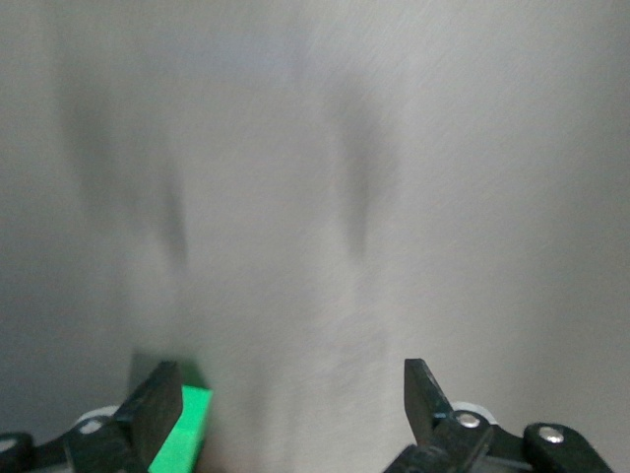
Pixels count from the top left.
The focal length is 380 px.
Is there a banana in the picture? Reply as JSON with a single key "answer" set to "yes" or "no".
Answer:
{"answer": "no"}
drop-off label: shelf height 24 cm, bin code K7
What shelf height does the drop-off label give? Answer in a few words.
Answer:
24 cm
the point at (61, 234) further than 30 centimeters from cam
Answer yes or no.
Answer:
No
Estimate how far the point at (402, 127) lies from the green cube at (188, 429) in the physical scene. Use centimeters.
Answer:
18.3 centimeters
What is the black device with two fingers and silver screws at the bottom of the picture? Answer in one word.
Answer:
Gripper
Tell me the distance from the camera to the green cube at (188, 429). Use centimeters.
Answer:
18.8 centimeters
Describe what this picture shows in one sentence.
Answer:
Two black gripper fingers reach in from the bottom over a brushed, silvery-grey metal-looking surface, with a bright green block beside the left finger.
